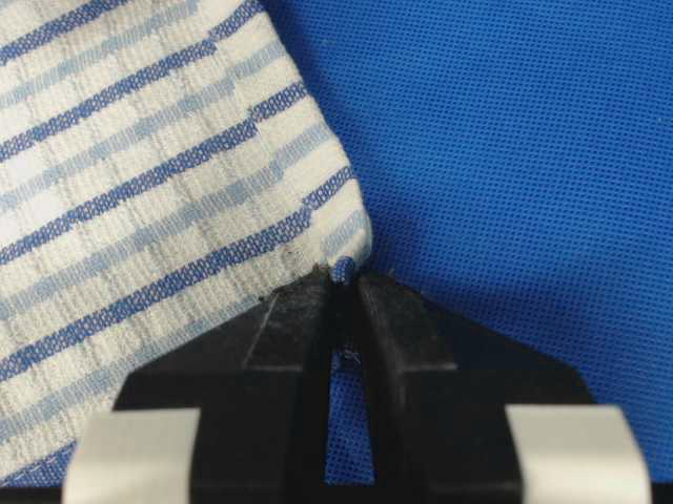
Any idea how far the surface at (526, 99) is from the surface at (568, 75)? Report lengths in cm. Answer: Roughly 1.1 cm in a straight line.
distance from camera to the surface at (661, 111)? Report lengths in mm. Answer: I'd estimate 151 mm.
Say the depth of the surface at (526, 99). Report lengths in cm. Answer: Roughly 15.4 cm.
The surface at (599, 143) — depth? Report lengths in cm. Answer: Close to 15.1 cm.
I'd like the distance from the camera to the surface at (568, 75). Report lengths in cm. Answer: The surface at (568, 75) sits about 15.5 cm away.
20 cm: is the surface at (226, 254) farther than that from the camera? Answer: nope
